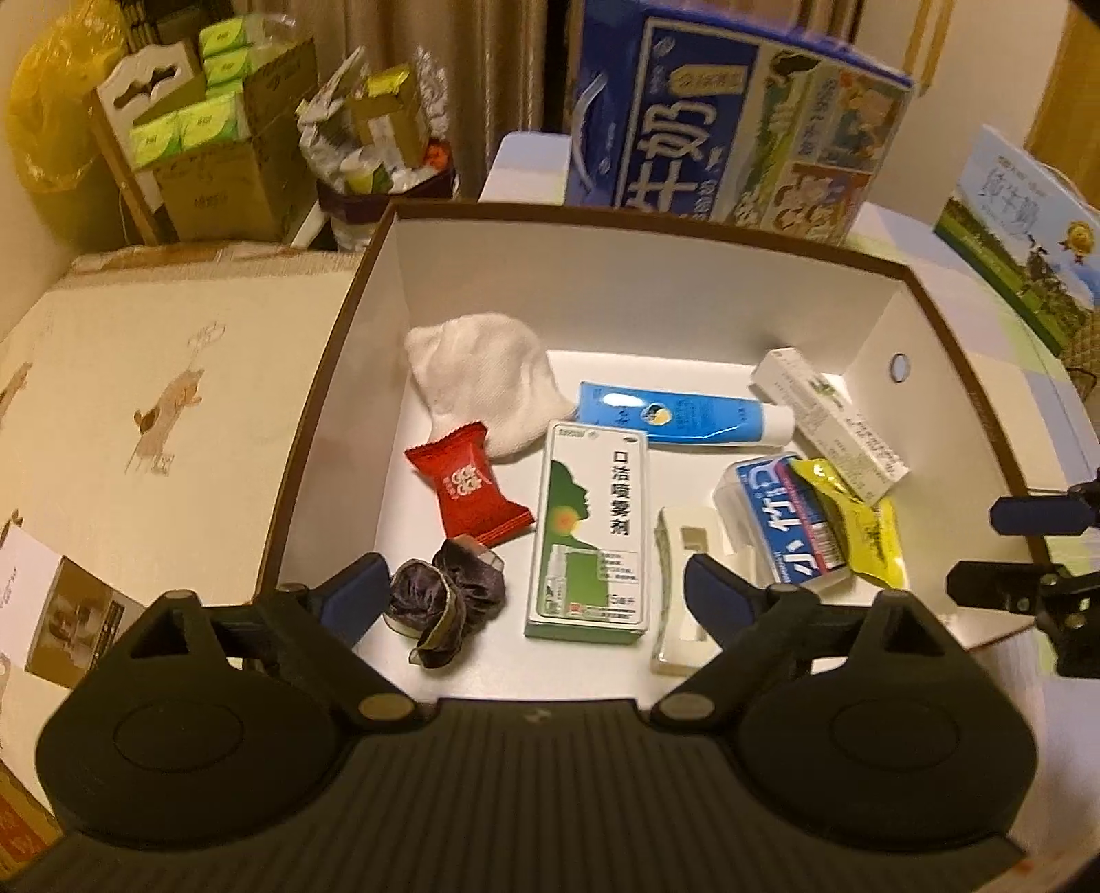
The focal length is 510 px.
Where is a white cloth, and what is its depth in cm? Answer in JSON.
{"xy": [479, 367], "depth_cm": 28.3}
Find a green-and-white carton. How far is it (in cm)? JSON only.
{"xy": [590, 565], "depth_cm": 23.7}
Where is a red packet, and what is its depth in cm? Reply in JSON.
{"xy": [475, 507], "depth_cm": 26.3}
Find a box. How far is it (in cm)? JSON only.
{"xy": [716, 116], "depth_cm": 29.4}
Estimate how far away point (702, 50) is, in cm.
24.7
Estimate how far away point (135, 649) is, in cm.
6.1
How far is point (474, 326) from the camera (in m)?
0.281
